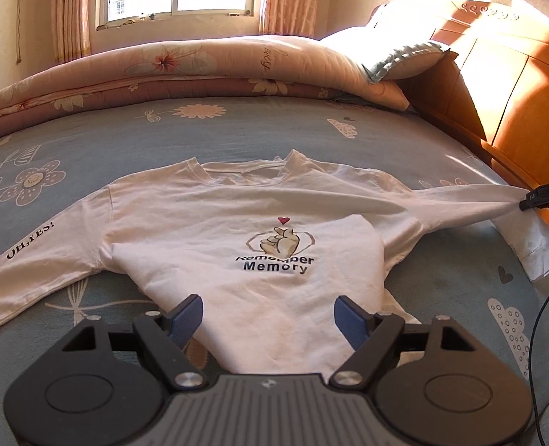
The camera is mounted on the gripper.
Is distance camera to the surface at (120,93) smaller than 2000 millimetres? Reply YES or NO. YES
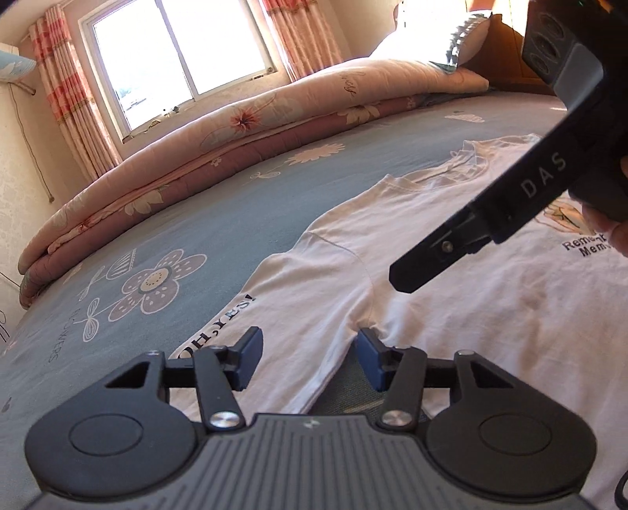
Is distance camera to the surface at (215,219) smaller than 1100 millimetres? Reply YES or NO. YES
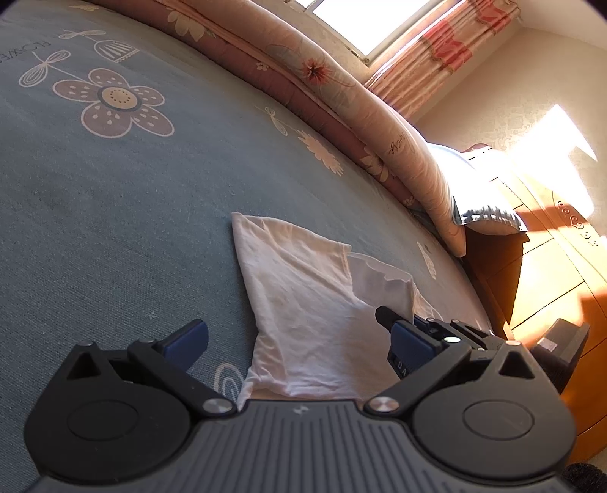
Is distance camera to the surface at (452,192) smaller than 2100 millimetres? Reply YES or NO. YES
